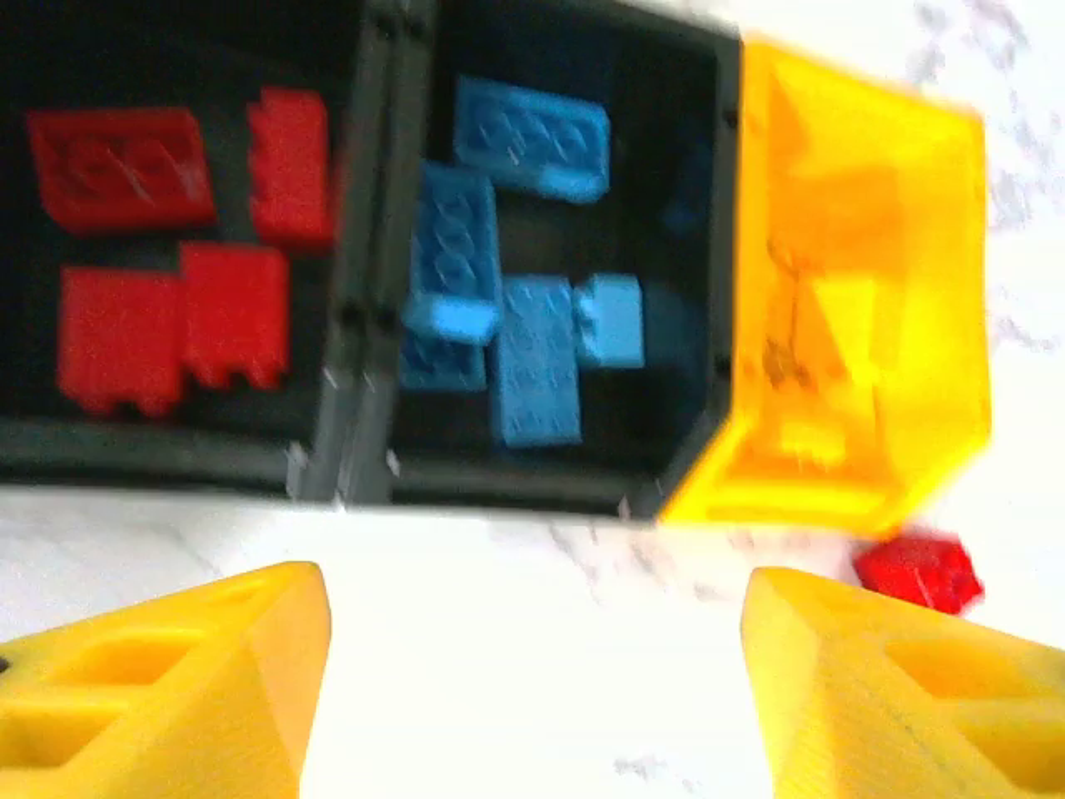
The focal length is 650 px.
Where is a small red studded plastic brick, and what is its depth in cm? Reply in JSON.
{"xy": [120, 317], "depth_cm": 20.2}
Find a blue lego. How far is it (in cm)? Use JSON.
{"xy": [538, 142], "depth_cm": 26.4}
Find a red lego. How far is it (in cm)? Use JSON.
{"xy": [120, 170], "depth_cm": 21.5}
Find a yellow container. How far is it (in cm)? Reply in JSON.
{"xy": [862, 392], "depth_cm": 29.1}
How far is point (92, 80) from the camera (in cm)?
23.3
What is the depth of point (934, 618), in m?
0.074
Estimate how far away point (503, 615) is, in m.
0.266
